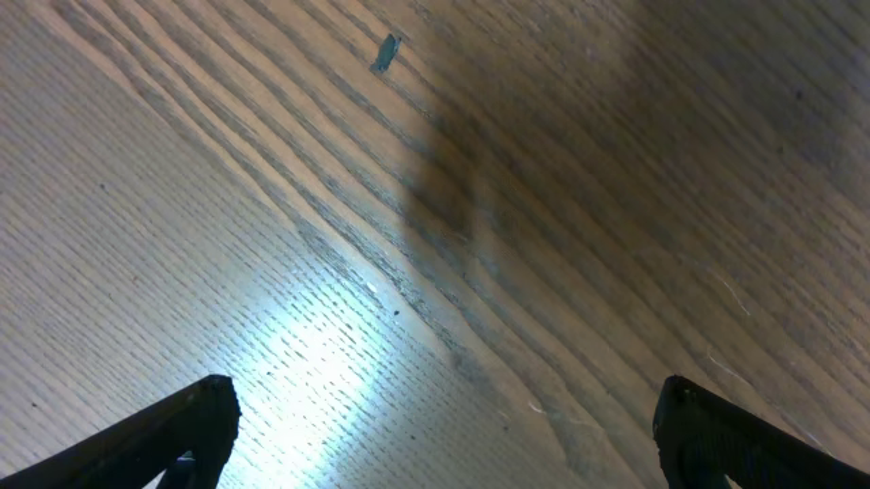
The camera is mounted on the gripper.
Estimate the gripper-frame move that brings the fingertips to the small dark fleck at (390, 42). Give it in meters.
0.017 left, 0.068 up and 0.109 forward
